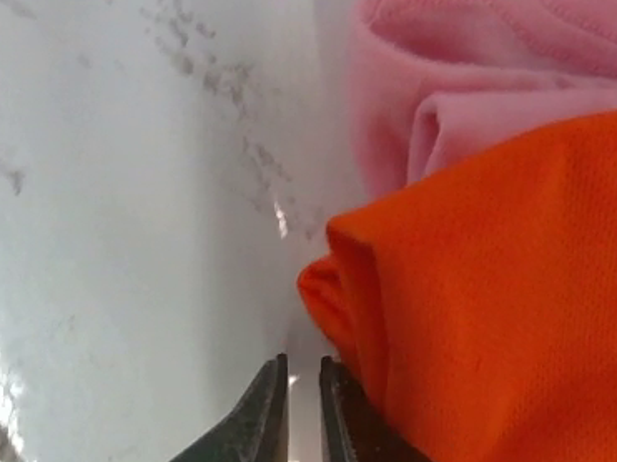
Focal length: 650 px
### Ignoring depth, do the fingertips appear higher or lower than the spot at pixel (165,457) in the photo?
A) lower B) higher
B) higher

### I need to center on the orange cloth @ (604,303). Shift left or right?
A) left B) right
B) right

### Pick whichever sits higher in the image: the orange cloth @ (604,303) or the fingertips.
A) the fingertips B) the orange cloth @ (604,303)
B) the orange cloth @ (604,303)

